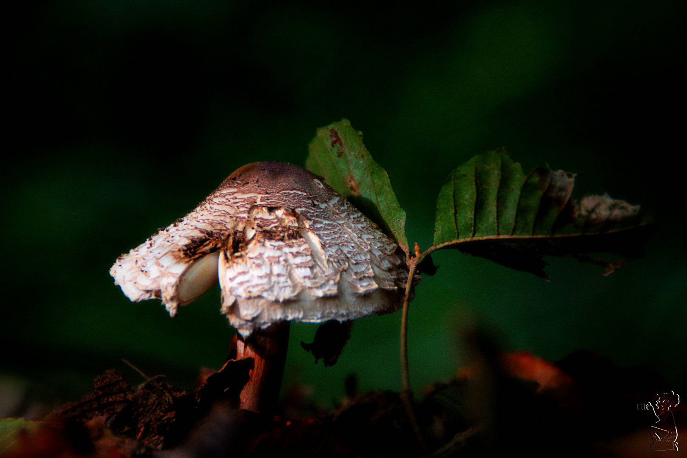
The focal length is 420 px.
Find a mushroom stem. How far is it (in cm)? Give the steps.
Position in the image: (263, 367)
Edges: (258, 411), (270, 326)
Apparent size = √((270 − 258)² + (411 − 326)²) = 86 px
True size ≈ 2.8 cm
Distance = focal length × true size / apparent size = 420 × 2.8 / 86 = 13.7 cm
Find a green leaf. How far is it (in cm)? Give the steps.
Position in the image: (531, 217)
Edges: (438, 200), (646, 235)
Apparent size = √((646 − 438)² + (235 − 200)²) = 211 px
True size ≈ 6.1 cm
Distance = focal length × true size / apparent size = 420 × 6.1 / 211 = 12.1 cm
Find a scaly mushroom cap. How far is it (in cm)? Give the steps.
Position in the image: (271, 252)
Edges: (122, 255), (403, 255)
Apparent size = 403 − 122 = 281 px
True size ≈ 7.7 cm
Distance = focal length × true size / apparent size = 420 × 7.7 / 281 = 11.5 cm
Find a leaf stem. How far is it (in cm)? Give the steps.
Position in the image: (404, 354)
Edges: (407, 259), (423, 450)
Apparent size = √((423 − 407)² + (450 − 259)²) = 192 px
True size ≈ 4.9 cm
Distance = focal length × true size / apparent size = 420 × 4.9 / 192 = 10.7 cm
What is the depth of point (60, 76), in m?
0.20
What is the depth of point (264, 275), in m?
0.10
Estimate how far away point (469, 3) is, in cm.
19.5
